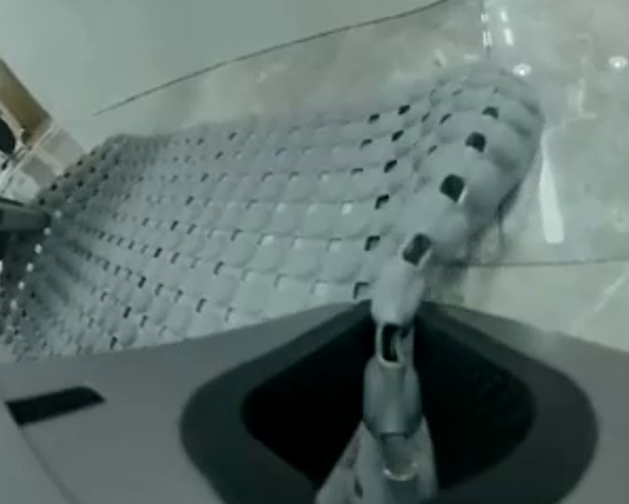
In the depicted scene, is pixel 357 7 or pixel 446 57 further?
pixel 357 7

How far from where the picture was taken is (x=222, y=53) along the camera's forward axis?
48.8cm

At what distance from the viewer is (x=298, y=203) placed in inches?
7.08

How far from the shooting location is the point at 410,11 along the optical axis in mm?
308

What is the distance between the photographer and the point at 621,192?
123mm

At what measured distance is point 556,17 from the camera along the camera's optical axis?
0.190m

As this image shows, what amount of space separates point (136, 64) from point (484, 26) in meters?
0.699

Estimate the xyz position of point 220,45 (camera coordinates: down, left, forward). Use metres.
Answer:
(-0.332, 0.179, 0.471)

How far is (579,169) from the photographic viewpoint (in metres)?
0.141

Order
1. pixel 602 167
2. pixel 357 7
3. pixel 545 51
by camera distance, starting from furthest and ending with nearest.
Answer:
pixel 357 7 > pixel 545 51 > pixel 602 167

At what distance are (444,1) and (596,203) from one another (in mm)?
336

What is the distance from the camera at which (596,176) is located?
0.134m

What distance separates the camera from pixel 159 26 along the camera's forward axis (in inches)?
18.80

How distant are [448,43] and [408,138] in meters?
0.187

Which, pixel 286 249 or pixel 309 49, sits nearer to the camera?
pixel 286 249

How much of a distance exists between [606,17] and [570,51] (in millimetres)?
76

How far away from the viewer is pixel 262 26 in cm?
40.7

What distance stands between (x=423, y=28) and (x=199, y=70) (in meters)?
0.447

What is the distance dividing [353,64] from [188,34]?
1.171 ft

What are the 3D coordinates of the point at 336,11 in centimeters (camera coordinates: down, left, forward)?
(-31.3, -1.4, 34.4)

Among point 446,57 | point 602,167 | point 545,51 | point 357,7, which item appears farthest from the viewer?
point 357,7

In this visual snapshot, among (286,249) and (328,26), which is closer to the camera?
(286,249)

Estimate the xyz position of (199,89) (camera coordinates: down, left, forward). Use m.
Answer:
(-0.257, 0.207, 0.494)
